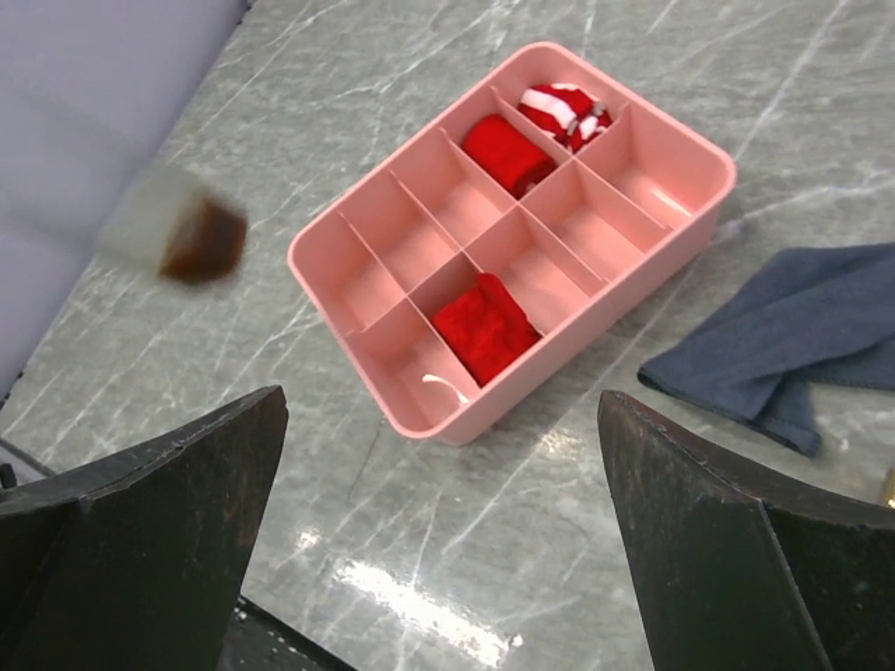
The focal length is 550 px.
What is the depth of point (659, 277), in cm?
42.6
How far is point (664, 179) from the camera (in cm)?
46.7
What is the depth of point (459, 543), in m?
0.43
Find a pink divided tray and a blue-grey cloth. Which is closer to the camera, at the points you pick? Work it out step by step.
Pink divided tray: at (595, 238), depth ≈ 48.4 cm
Blue-grey cloth: at (813, 320), depth ≈ 38.1 cm
Depths: 38.1 < 48.4
Answer: blue-grey cloth
